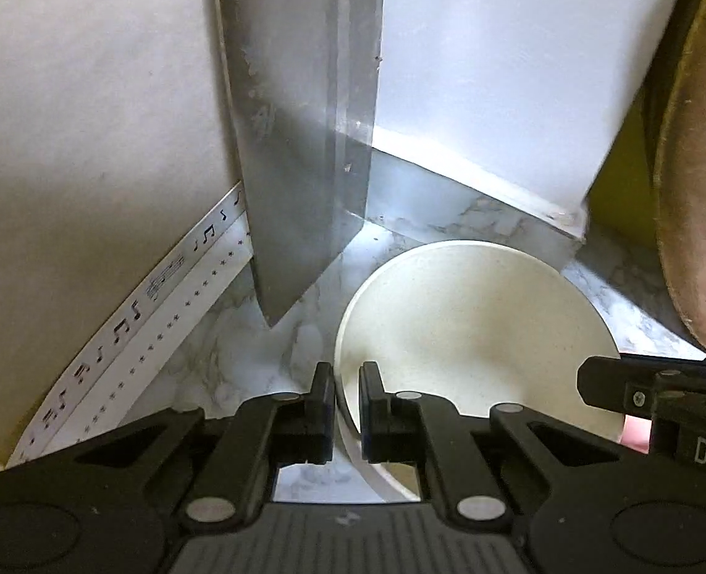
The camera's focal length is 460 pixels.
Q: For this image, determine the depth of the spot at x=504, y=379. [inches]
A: 7.7 inches
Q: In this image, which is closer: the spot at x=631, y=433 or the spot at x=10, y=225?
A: The spot at x=10, y=225
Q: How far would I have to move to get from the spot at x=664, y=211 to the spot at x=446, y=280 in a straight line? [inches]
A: 4.5 inches
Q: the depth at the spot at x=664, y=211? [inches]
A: 7.2 inches
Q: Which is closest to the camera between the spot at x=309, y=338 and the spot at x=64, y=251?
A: The spot at x=64, y=251
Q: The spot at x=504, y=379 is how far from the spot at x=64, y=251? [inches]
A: 7.1 inches
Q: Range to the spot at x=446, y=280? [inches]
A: 7.5 inches
